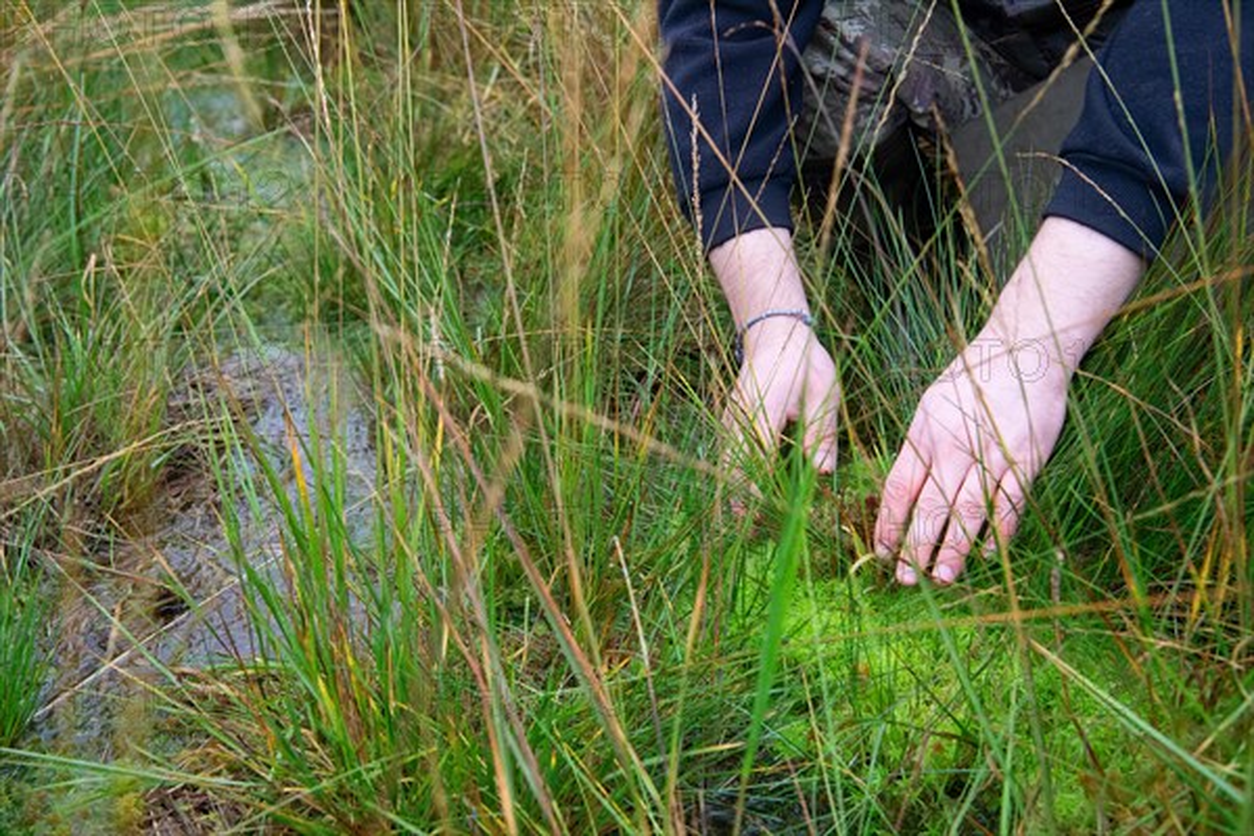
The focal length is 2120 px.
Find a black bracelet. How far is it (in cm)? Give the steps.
Pixel: (759, 318)
Edge pixels: (732, 345), (807, 312)
Span in pixels = √((807 − 732)² + (345 − 312)²) = 82 px
Real span ≈ 6.0 cm
Distance = focal length × real span / span in pixels = 2120 × 6.0 / 82 = 155.1 cm
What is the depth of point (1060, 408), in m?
1.405
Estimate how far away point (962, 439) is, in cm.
137.7
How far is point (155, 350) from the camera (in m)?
1.740
